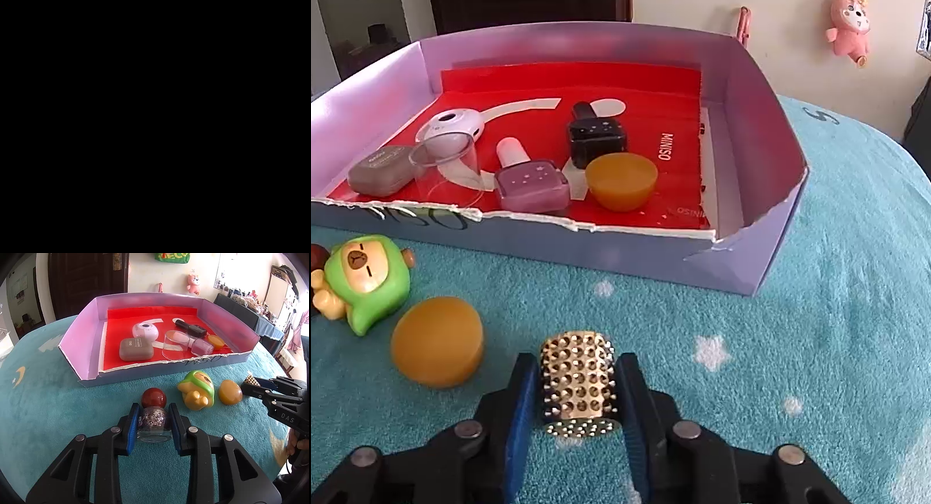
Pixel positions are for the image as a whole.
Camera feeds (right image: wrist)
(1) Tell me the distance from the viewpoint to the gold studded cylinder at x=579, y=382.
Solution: Around 4.1 inches.
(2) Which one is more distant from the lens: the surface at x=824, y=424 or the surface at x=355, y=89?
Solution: Farther: the surface at x=355, y=89
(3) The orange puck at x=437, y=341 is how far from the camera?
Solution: 4.3 inches or so.
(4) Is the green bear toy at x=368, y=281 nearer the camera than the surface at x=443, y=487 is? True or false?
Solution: False
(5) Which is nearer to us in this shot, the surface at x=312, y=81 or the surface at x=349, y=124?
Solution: It looks like the surface at x=349, y=124 is nearer.
